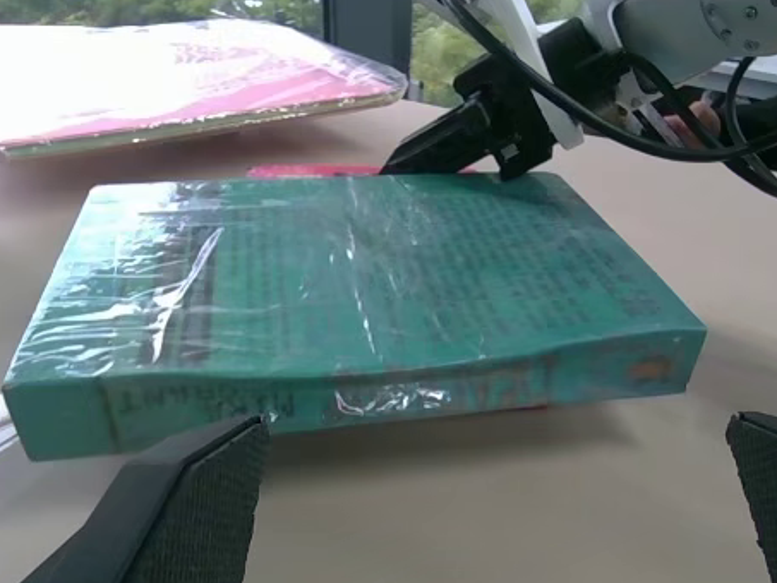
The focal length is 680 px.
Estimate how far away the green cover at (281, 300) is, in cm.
25.8
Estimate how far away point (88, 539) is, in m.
0.065
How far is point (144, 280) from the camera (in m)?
0.244
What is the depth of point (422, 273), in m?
0.277
